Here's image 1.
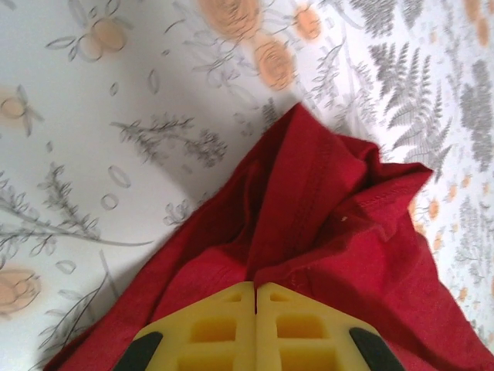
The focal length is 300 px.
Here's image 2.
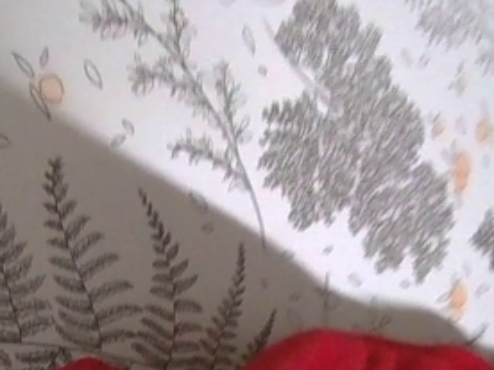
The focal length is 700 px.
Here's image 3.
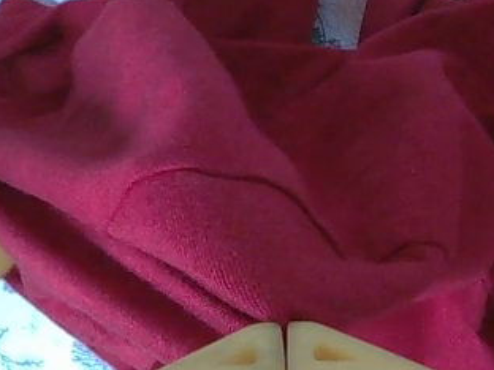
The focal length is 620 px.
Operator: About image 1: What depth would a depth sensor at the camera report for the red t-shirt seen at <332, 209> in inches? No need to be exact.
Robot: 6
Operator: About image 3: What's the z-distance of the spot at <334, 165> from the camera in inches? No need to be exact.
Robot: 9
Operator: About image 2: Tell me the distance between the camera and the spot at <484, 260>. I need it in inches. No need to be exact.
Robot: 13
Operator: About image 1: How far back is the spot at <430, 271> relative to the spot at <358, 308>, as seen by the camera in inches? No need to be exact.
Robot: 2
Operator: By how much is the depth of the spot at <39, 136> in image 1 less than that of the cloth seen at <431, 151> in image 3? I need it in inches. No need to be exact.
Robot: 4
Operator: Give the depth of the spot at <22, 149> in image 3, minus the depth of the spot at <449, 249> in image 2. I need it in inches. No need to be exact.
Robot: -5
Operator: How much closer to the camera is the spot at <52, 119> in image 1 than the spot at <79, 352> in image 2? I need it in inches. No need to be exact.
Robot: 3
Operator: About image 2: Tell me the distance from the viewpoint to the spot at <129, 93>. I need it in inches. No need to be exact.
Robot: 8
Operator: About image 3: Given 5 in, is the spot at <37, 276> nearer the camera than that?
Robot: nope
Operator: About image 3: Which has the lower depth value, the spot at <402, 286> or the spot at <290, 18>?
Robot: spot at <402, 286>
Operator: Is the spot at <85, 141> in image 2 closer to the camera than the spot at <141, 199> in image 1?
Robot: nope
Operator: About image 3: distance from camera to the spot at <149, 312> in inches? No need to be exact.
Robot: 6
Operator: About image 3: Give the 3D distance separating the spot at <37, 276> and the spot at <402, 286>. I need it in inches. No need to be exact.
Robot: 4
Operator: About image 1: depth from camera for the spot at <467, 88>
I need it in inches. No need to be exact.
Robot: 13
